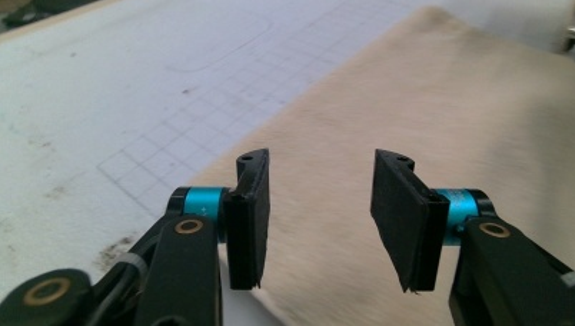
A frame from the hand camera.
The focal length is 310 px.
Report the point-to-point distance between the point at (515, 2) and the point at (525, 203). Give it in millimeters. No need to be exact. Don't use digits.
Three hundred fifty-nine millimetres
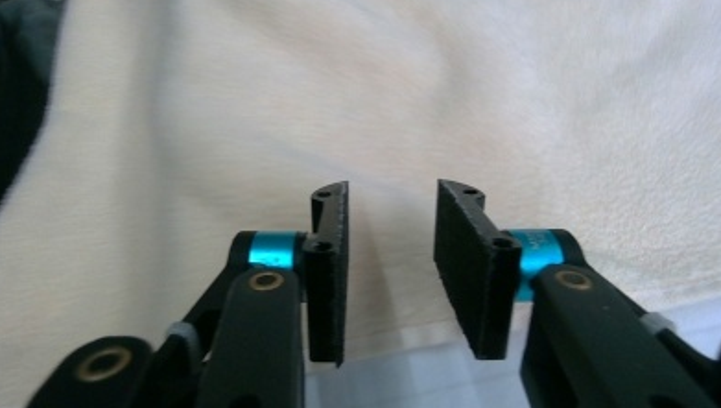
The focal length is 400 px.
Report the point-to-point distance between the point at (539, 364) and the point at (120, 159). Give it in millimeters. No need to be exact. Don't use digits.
One hundred seventy millimetres
